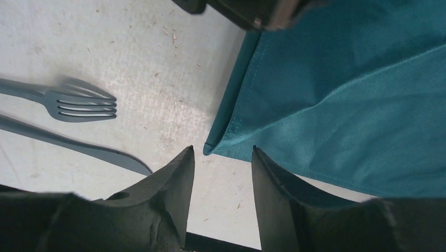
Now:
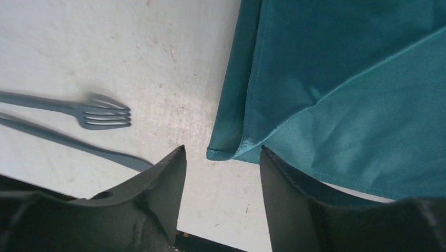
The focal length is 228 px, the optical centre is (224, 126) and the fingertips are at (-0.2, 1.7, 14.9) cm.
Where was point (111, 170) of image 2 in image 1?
[87, 166]
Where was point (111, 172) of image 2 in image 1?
[87, 168]
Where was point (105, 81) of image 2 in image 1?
[85, 63]
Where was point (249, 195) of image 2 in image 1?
[243, 192]
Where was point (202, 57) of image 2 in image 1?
[209, 46]
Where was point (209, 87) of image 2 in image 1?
[213, 80]
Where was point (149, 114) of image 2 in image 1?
[139, 106]
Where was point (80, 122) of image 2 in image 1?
[51, 112]
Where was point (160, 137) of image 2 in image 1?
[151, 131]
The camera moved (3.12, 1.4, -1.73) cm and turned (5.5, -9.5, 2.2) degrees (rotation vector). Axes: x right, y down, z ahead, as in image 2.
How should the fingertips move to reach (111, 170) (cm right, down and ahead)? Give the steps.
Match in image 1: (87, 166)
Lens distortion: small
Without the rotation = (87, 166) rotated by (-5.5, 9.5, -2.2) degrees = (134, 189)
Shift in x = 134 - 111 = 23 px
Pixels from centre = 134 - 224 = -90 px
Depth = (focal length · move right - pixels from centre · move ahead) / shift = (228 · 3.12 - (-90) · (-1.73)) / 23 = (711.36 - 155.7) / 23 = 555.66 / 23 = 24.2 cm
Right of the camera ≈ -12.3 cm
Down from the camera ≈ 4.8 cm
Offset = (right, down, depth) - fingertips = (-12.3, 4.8, 24.2) - (-0.2, 1.7, 14.9) = (-12.1, 3.1, 9.3) cm
If I closed now, would that point be between the fingertips? no
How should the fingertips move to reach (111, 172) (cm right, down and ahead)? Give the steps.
Match in image 1: (87, 168)
Lens distortion: small
Without the rotation = (87, 168) rotated by (-5.5, 9.5, -2.2) degrees = (134, 191)
Shift in x = 134 - 111 = 23 px
Pixels from centre = 134 - 224 = -90 px
Depth = (focal length · move right - pixels from centre · move ahead) / shift = (228 · 3.12 - (-90) · (-1.73)) / 23 = (711.36 - 155.7) / 23 = 555.66 / 23 = 24.2 cm
Right of the camera ≈ -12.3 cm
Down from the camera ≈ 5.0 cm
Offset = (right, down, depth) - fingertips = (-12.3, 5.0, 24.2) - (-0.2, 1.7, 14.9) = (-12.1, 3.3, 9.3) cm
If I closed now, would that point be between the fingertips? no
